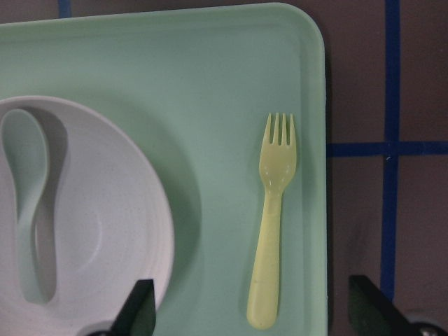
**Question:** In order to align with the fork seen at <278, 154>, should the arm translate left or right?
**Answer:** right

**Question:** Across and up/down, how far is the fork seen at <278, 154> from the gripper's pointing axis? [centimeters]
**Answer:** 2.3 cm to the right / 6.1 cm up

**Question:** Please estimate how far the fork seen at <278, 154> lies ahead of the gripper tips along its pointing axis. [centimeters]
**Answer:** 6.6 cm

